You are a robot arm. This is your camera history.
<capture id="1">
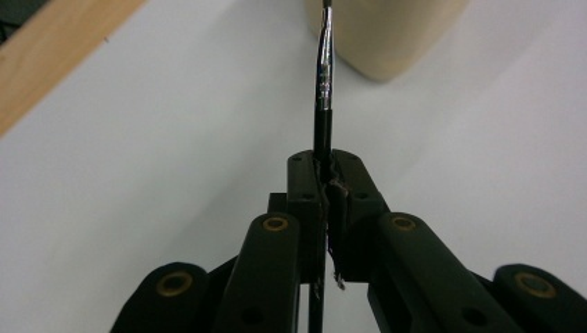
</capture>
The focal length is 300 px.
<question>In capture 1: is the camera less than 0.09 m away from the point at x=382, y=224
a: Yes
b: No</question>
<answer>a</answer>
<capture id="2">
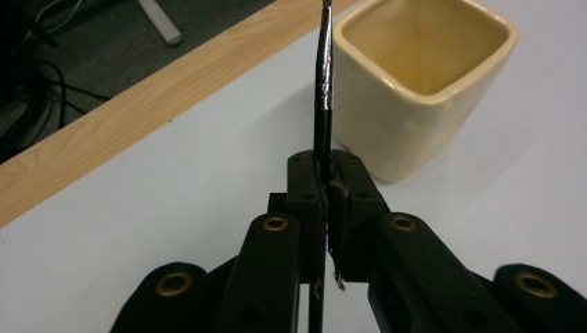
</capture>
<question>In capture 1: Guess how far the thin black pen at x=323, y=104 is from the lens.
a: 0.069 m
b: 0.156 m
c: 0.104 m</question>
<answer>c</answer>
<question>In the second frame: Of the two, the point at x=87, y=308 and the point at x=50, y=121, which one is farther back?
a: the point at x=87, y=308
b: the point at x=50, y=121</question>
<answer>b</answer>
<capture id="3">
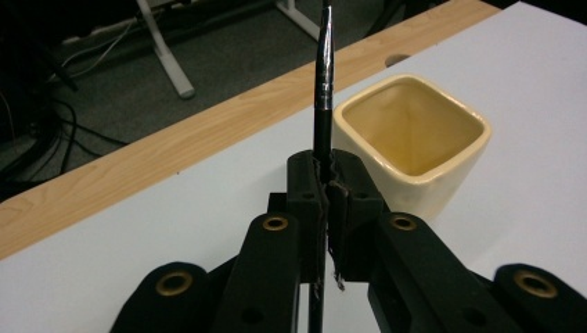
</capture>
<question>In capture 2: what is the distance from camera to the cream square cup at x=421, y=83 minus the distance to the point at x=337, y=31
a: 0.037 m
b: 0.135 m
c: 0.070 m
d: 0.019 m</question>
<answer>c</answer>
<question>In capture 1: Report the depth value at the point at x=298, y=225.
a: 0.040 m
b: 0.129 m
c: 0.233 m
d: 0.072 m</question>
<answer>d</answer>
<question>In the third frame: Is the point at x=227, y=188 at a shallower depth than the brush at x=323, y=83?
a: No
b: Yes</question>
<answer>a</answer>
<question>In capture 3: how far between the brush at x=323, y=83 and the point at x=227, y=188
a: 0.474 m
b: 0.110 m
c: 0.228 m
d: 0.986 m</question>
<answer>c</answer>
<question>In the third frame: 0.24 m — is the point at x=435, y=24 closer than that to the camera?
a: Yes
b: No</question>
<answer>b</answer>
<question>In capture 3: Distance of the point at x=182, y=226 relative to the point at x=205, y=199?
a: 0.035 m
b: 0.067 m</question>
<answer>a</answer>
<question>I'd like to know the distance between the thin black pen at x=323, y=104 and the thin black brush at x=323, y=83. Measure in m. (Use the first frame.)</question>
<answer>0.007 m</answer>
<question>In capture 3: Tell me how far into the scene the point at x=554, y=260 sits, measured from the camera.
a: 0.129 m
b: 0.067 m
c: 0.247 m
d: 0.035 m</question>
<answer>c</answer>
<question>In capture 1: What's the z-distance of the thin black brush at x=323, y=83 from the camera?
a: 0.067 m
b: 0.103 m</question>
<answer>b</answer>
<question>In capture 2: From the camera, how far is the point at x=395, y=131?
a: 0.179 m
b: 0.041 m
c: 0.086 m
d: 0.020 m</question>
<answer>a</answer>
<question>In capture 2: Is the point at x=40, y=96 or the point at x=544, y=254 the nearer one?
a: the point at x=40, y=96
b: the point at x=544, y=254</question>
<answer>b</answer>
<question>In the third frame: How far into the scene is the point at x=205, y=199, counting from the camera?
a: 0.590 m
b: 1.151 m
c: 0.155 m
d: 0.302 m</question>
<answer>d</answer>
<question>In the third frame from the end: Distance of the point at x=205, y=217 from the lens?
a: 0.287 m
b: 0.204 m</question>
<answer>b</answer>
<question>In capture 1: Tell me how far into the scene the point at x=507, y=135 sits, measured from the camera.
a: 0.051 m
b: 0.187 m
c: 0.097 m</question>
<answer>b</answer>
